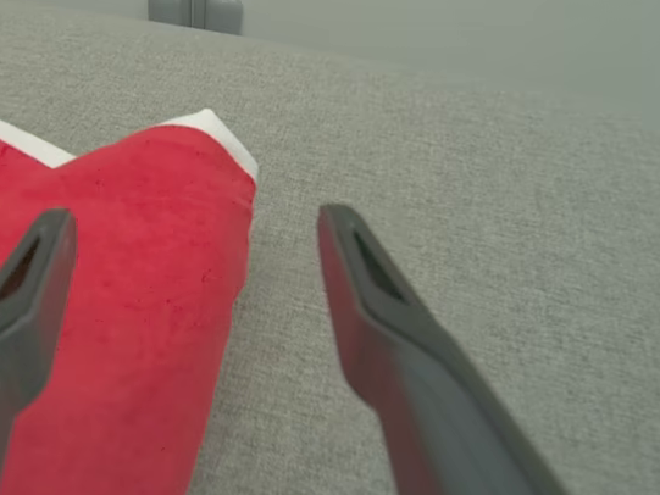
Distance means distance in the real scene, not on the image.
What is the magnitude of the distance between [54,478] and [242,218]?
0.270 ft

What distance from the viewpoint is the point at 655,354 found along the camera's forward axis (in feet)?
0.73

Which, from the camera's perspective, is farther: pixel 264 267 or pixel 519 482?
pixel 264 267

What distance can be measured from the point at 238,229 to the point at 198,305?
2.8cm

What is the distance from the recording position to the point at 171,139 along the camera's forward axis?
161 mm

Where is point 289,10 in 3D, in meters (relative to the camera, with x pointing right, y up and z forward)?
(-0.039, 0.248, 0.622)

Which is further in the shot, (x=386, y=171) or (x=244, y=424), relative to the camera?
(x=386, y=171)

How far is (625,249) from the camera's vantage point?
25.5 centimetres

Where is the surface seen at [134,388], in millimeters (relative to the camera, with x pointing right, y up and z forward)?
(-42, -31, 131)

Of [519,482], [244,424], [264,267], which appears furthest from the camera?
[264,267]

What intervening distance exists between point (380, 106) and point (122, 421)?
0.21m

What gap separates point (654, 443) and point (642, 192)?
11.9 cm

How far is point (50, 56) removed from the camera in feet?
0.91

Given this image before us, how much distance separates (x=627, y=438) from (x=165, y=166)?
5.92 inches

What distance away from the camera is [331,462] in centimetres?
17.4

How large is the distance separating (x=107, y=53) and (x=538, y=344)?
23.1cm

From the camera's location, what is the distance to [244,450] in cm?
17.0

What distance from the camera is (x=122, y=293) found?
14.0 cm

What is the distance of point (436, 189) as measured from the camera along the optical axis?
0.26m

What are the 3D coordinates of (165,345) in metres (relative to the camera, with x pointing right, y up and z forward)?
(-0.038, -0.023, 0.139)

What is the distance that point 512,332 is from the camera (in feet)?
0.71

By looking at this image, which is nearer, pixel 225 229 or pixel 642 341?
pixel 225 229

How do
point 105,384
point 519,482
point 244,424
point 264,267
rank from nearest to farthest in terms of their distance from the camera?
point 519,482, point 105,384, point 244,424, point 264,267
